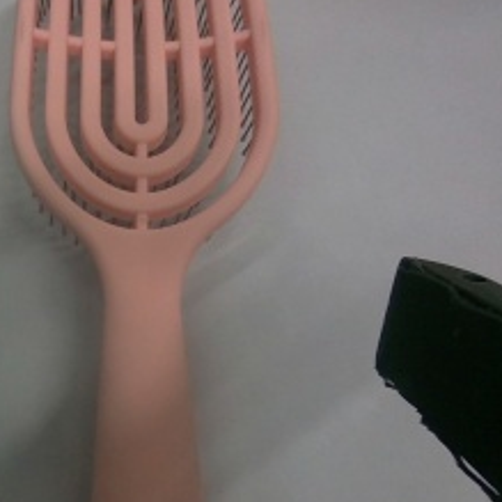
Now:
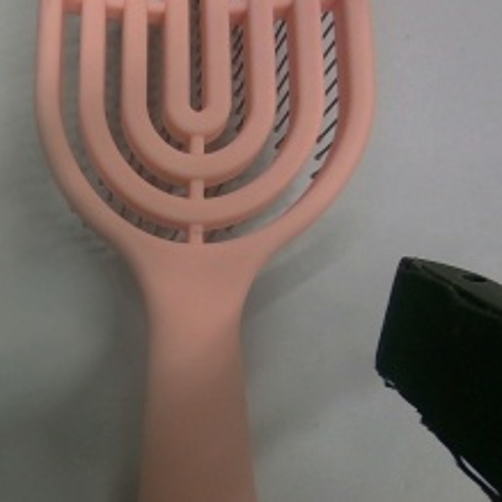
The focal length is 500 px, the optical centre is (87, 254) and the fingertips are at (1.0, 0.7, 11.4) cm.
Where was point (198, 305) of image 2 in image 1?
[145, 281]
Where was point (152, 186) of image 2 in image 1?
[106, 183]
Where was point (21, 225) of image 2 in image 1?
out of view
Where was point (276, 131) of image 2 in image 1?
[205, 138]
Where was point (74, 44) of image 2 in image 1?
[41, 75]
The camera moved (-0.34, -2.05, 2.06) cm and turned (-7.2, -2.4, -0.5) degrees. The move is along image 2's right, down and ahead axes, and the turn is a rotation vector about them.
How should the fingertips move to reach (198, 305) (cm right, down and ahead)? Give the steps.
Same point in image 1: (145, 281)
Lens distortion: small
Without the rotation = (145, 281) rotated by (7.2, 2.4, 0.5) degrees = (166, 219)
Parallax in y = 219 - 305 = -86 px
Pixels from centre = 219 - 254 = -35 px
Depth = (focal length * move down - pixels from centre * move ahead) / parallax = (500 * (-2.05) - (-35) * 2.06) / (-86) = (-1025 - (-72.1)) / (-86) = -952.9 / (-86) = 11.1 cm
Right of the camera = (x - centre x) * depth / focal length = (198 - 87) * 11.1 / 500 = 2.5 cm
Down from the camera = (y - centre y) * depth / focal length = (305 - 254) * 11.1 / 500 = 1.1 cm
From the fingertips = (right, down, depth) - fingertips = (2.5, 1.1, 11.1) - (1.0, 0.7, 11.4) = (1.5, 0.4, -0.3) cm
Between the fingers? yes
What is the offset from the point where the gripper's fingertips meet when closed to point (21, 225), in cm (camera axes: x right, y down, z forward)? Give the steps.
Same point in image 1: out of view, so can't triangulate
Depth by eye ≈ 14.0 cm
Right of the camera = (x - centre x) * depth / focal length = (21 - 87) * 14.0 / 500 = -1.8 cm
Down from the camera = (y - centre y) * depth / focal length = (225 - 254) * 14.0 / 500 = -0.8 cm
From the fingertips = (right, down, depth) - fingertips = (-1.8, -0.8, 14.0) - (1.0, 0.7, 11.4) = (-2.8, -1.5, 2.6) cm
Between the fingers? no
